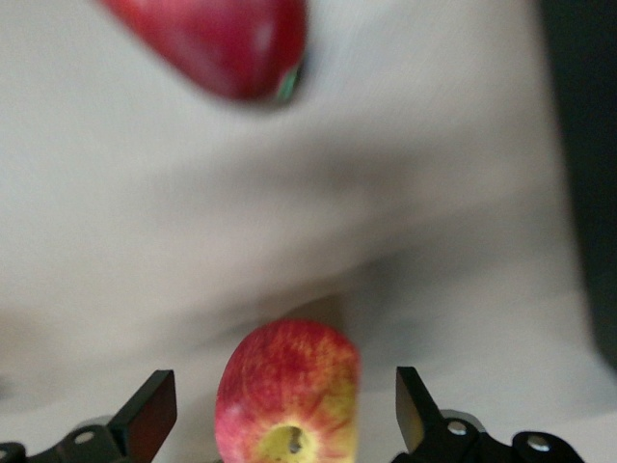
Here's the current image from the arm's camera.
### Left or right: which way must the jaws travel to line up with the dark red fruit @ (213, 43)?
Left.

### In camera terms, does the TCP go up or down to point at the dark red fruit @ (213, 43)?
Up.

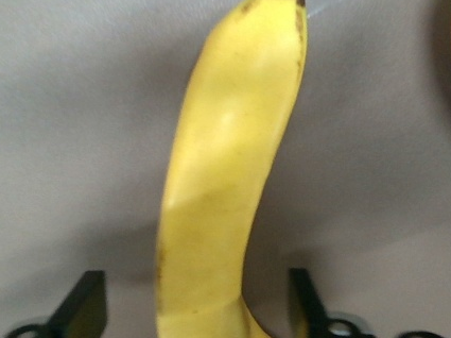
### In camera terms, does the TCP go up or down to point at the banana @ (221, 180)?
Up.

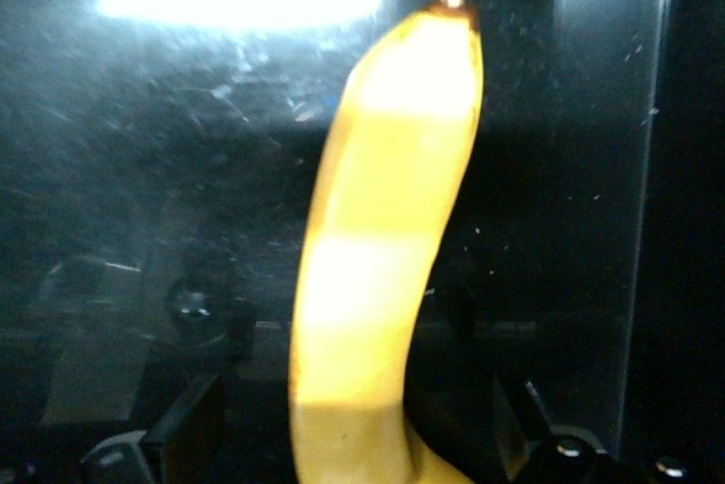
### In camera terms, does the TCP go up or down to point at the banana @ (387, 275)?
Up.

